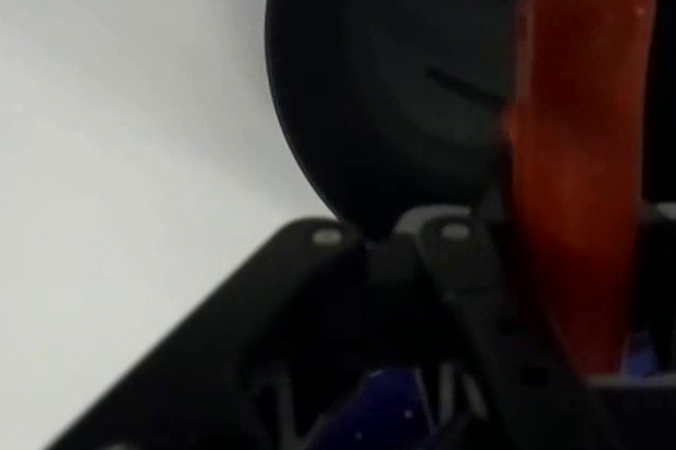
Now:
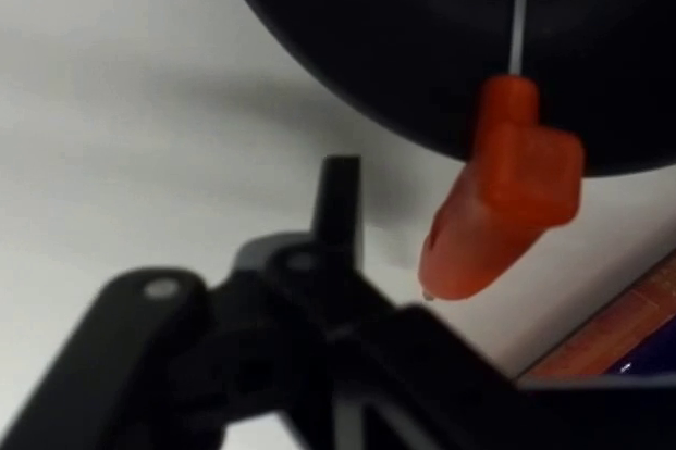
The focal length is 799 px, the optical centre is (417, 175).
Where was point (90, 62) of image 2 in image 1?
[168, 64]
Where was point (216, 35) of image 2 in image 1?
[259, 70]
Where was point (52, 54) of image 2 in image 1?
[144, 51]
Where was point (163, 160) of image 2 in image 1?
[198, 144]
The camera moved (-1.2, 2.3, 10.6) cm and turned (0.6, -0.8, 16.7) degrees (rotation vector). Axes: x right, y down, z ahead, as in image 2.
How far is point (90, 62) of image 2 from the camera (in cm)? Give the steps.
Match in image 1: (168, 64)
Lens distortion: small
Corrected for the turn = (168, 64) rotated by (-0.6, 0.8, -16.7) degrees = (160, 147)
Parallax in y = 147 − 62 = 85 px
Pixels from centre = 147 − 175 = -28 px
Depth = (focal length × move down − pixels from centre × move ahead) ÷ parallax = (799 × 2.3 − (-28) × 10.6) ÷ 85 = (1837.7 − (-296.8)) ÷ 85 = 2134.5 ÷ 85 = 25.1 cm
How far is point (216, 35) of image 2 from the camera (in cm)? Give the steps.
Match in image 1: (259, 70)
Lens distortion: small
Corrected for the turn = (259, 70) rotated by (-0.6, 0.8, -16.7) degrees = (248, 127)
Parallax in y = 127 − 35 = 92 px
Pixels from centre = 127 − 175 = -48 px
Depth = (focal length × move down − pixels from centre × move ahead) ÷ parallax = (799 × 2.3 − (-48) × 10.6) ÷ 92 = (1837.7 − (-508.8)) ÷ 92 = 2346.5 ÷ 92 = 25.5 cm
